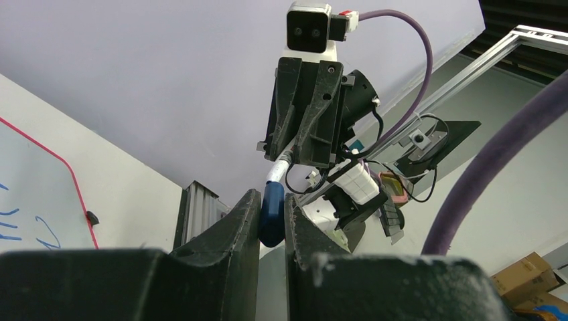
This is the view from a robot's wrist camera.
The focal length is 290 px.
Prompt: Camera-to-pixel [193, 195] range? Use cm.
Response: That's 79.3 cm.

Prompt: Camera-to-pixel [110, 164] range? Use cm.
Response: That's 62.4 cm.

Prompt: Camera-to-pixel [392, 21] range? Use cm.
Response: That's 74.5 cm.

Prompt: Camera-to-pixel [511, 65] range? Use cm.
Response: That's 311.1 cm.

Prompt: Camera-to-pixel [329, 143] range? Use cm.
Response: That's 27.1 cm.

